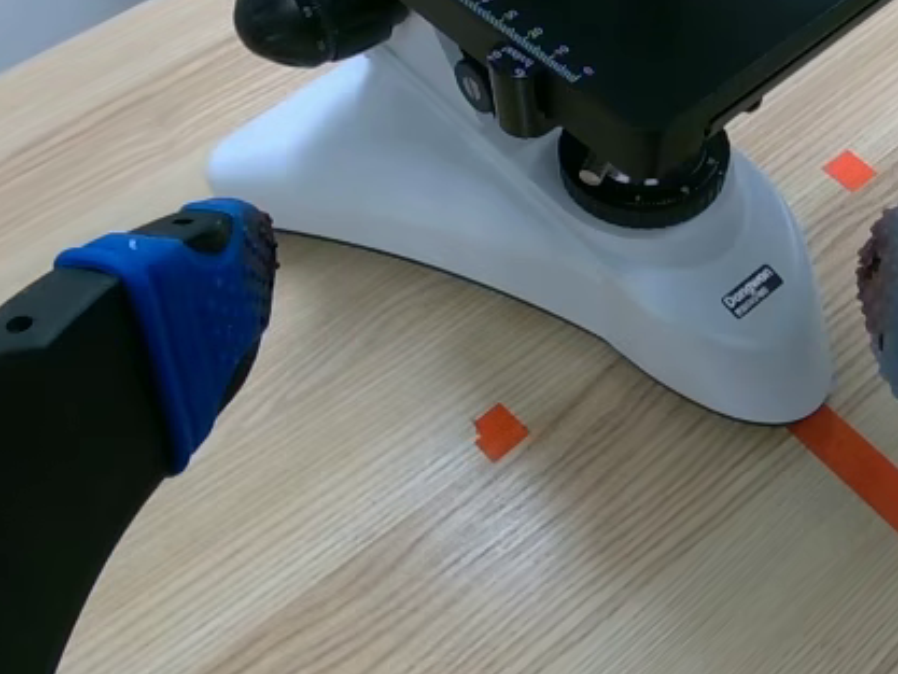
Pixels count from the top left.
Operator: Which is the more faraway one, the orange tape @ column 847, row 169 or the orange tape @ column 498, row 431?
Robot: The orange tape @ column 847, row 169.
